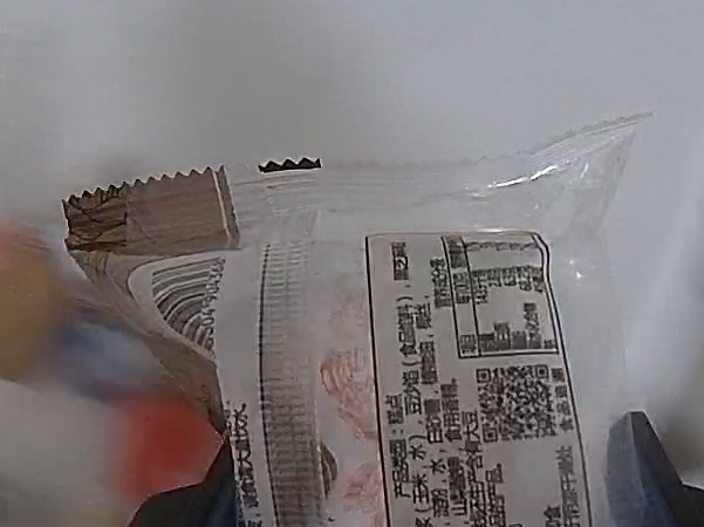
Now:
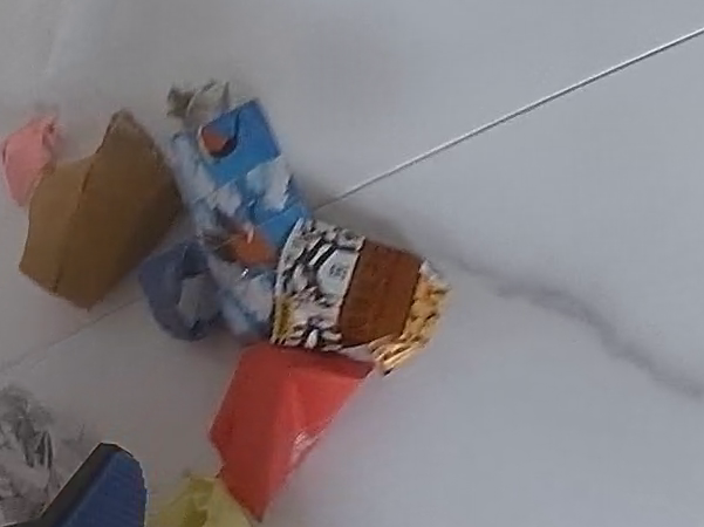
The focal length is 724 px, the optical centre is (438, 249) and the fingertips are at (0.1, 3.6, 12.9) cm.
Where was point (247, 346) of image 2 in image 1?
[153, 400]
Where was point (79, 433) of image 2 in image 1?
[27, 492]
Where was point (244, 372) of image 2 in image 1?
[150, 424]
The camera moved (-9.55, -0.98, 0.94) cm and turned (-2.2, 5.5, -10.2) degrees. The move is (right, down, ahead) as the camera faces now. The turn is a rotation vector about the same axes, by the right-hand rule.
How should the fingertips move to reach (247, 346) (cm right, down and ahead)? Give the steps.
In image 1: (153, 400)
Lens distortion: too large to triangulate
Depth ≈ 28.7 cm
Right of the camera ≈ -7.8 cm
Down from the camera ≈ 4.0 cm
From the fingertips = (right, down, depth) - fingertips = (-7.8, 4.0, 28.7) - (0.1, 3.6, 12.9) = (-7.9, 0.4, 15.8) cm
If I closed now, would that point be between the fingertips? no
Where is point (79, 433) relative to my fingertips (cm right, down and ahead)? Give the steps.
In image 1: (27, 492)
Lens distortion: too large to triangulate
Depth ≈ 30.3 cm
Right of the camera ≈ -16.9 cm
Down from the camera ≈ 8.7 cm
From the fingertips = (right, down, depth) - fingertips = (-16.9, 8.7, 30.3) - (0.1, 3.6, 12.9) = (-17.0, 5.1, 17.4) cm
If I closed now, would that point be between the fingertips? no
